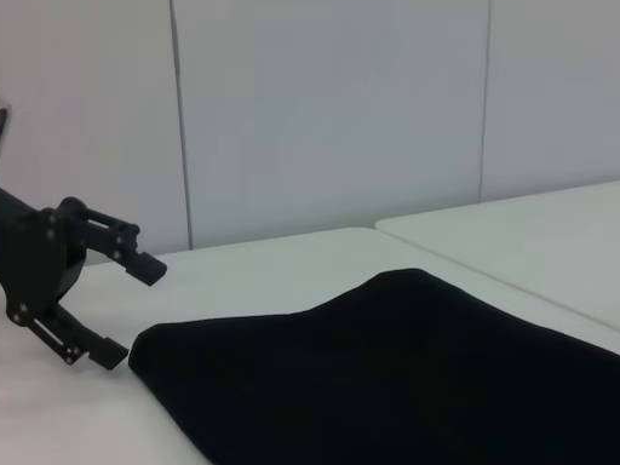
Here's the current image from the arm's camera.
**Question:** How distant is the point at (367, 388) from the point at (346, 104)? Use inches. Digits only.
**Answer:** 18.5

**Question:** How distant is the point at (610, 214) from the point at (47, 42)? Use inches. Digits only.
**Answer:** 25.8

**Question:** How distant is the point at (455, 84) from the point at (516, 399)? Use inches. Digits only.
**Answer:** 21.8

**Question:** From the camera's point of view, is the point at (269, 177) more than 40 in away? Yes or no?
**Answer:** no

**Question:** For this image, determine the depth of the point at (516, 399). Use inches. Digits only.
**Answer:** 17.4

